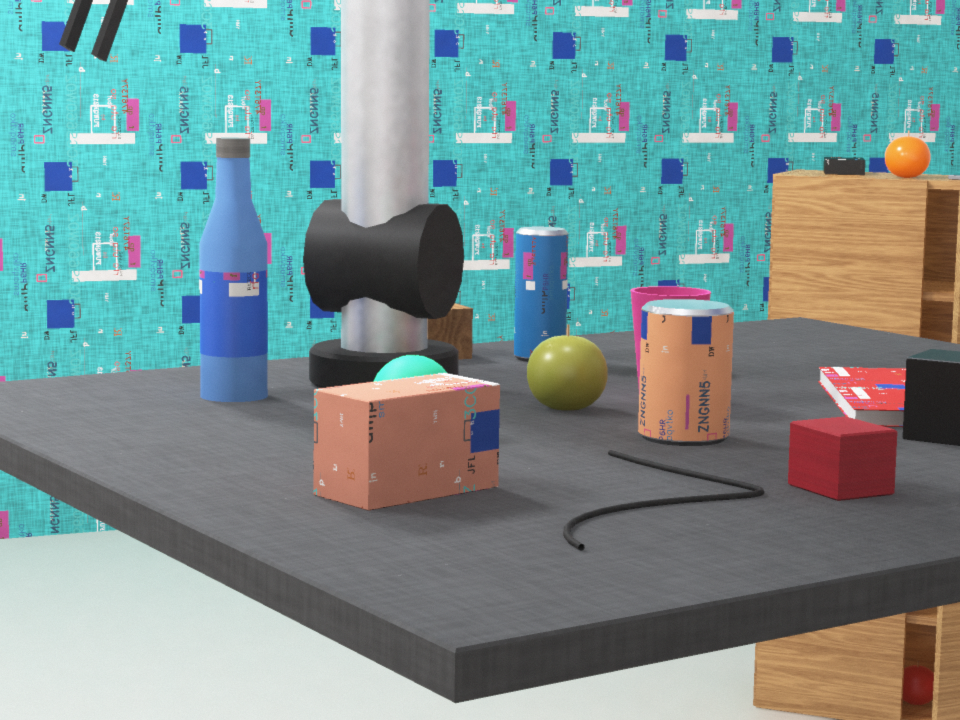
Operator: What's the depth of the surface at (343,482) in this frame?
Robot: About 1.34 m
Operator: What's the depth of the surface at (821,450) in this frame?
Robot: About 1.39 m
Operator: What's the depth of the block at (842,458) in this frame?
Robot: About 1.37 m
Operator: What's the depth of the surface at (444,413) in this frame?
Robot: About 1.36 m
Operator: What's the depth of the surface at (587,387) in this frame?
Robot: About 1.68 m
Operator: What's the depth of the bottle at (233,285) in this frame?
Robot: About 1.71 m
